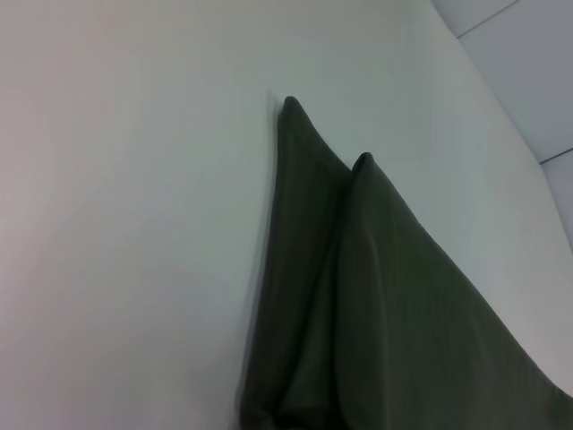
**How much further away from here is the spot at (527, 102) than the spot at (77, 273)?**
90.1 cm

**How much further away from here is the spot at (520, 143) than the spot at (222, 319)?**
86.8 cm

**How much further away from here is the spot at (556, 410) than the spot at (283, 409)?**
29.0 cm

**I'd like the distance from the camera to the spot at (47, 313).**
15.3 cm

